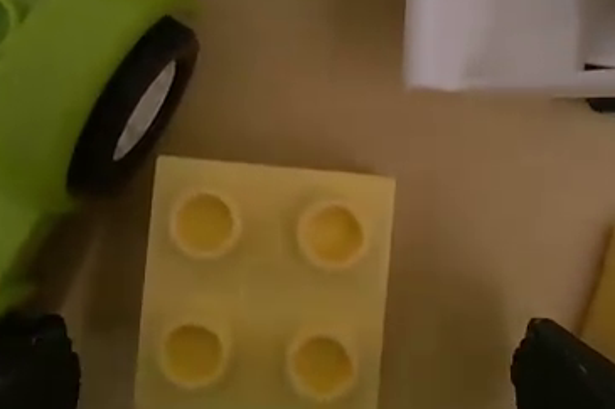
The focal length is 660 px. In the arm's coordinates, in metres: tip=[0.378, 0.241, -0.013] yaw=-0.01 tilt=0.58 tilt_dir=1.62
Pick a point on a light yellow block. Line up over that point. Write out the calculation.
Light yellow block: pixel (265, 290)
Spot straight below the gripper: (292, 354)
Error right in the image ≈ -0.003 m
Error up in the image ≈ 0.011 m
Image right, in the arm's axes = (cos(yaw), sin(yaw)) = (cos(-0.01), sin(-0.01)) = (1.000, -0.010)
Image up, in the arm's axes = (-sin(yaw), cos(yaw)) = (0.010, 1.000)
Move = error right × image right + error up × image up = -0.003 × (1.000, -0.010) + 0.011 × (0.010, 1.000) = (-0.003, 0.011) m
Target = tip + move = (0.378, 0.241) + (-0.003, 0.011) = (0.375, 0.252) m
Distance to move = √((-0.003)² + 0.011²) = 0.011 m
Already lined up (within 0.02 m)? 0.011 < 0.02, so yes
